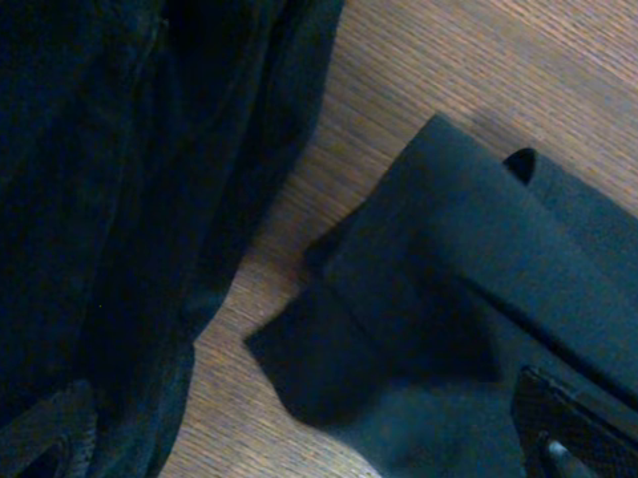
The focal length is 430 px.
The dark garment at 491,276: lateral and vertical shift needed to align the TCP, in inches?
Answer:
right: 2.3 / up: 0.1
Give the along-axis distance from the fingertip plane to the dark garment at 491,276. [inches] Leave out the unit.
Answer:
1.8
